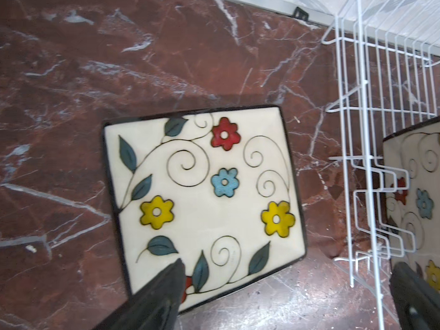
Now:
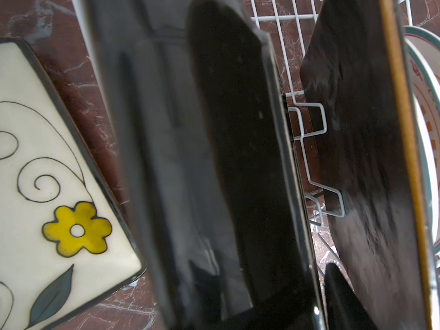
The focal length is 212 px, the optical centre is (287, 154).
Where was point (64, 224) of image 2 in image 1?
[271, 213]
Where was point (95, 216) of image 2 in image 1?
[287, 212]
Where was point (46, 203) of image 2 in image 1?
[266, 198]
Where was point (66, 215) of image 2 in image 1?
[273, 208]
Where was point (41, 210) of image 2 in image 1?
[262, 201]
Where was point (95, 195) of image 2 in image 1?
[292, 198]
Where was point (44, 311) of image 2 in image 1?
[255, 267]
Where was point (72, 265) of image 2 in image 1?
[269, 241]
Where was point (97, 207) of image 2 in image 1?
[291, 206]
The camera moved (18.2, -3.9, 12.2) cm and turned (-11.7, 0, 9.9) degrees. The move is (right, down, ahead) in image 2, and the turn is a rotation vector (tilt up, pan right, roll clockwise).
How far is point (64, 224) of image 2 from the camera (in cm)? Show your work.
Match in image 1: (271, 213)
Lens distortion: small, but non-square pixels can throw off triangulation
Depth by eye ≈ 18.5 cm
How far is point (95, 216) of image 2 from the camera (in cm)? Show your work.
Match in image 1: (287, 212)
Lens distortion: small
Corrected for the turn = (287, 212) rotated by (11.7, 0, -9.9) degrees = (293, 167)
Disparity in x = 293 - 95 = 198 px
Pixels from centre = 293 - 287 = 6 px
Depth = (focal length × move right - pixels from centre × move ahead) / disparity = (212 × 18.2 - 6 × 12.2) / 198 = (3858.4 - 73.2) / 198 = 3785.2 / 198 = 19.1 cm
